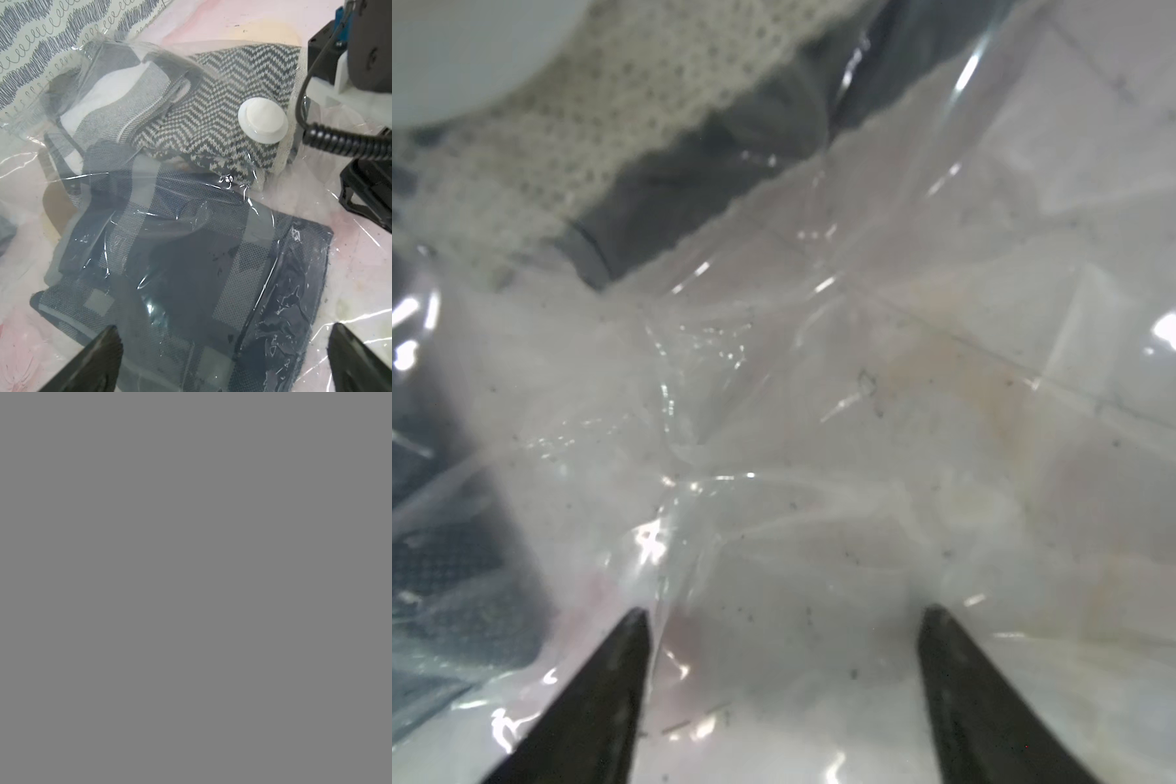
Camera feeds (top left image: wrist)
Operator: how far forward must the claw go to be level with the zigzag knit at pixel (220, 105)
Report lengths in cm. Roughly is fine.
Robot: 23 centimetres.
